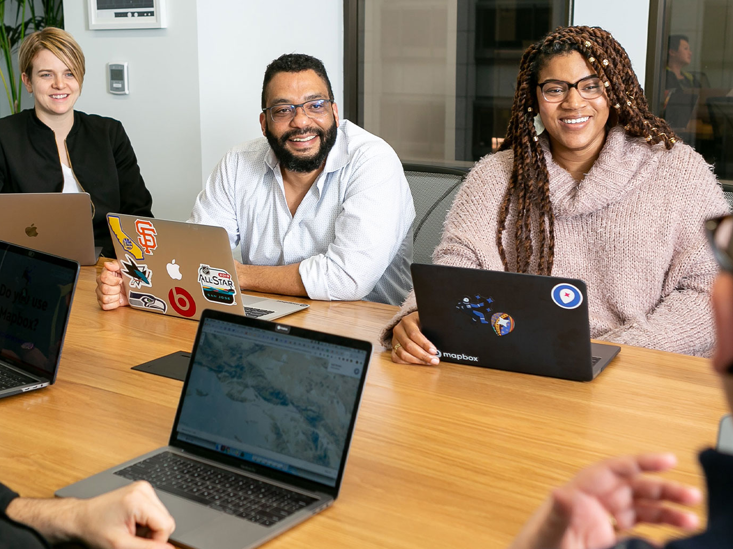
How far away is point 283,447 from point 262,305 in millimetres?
1007

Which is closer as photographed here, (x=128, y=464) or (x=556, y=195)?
(x=128, y=464)

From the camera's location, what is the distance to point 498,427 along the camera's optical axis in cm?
146

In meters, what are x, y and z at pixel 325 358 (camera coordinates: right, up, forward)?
(-0.06, -0.11, 1.23)

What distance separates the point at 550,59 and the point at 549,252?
47 cm

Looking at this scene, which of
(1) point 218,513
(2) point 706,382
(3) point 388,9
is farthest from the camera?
(3) point 388,9

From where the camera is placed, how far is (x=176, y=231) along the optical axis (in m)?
2.03

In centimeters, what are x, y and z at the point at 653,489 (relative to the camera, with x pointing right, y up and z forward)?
(25, -19, 83)

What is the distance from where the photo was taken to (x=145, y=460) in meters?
1.33

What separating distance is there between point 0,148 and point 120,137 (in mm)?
445

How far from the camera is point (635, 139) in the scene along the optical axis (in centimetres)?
227

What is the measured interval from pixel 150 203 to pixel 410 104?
4.33 ft

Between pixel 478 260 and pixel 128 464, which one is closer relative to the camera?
pixel 128 464

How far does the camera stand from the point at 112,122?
349cm

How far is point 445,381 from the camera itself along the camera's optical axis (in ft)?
5.48

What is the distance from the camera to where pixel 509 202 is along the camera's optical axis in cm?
234

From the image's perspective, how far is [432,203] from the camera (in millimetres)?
2985

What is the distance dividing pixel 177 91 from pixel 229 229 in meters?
1.20

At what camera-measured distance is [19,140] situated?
10.8ft

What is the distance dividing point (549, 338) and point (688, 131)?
2099 millimetres

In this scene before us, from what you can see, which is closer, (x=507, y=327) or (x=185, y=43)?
(x=507, y=327)

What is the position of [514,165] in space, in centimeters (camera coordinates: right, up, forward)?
(37, 27, 236)

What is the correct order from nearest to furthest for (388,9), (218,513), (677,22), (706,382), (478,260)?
(218,513) < (706,382) < (478,260) < (677,22) < (388,9)
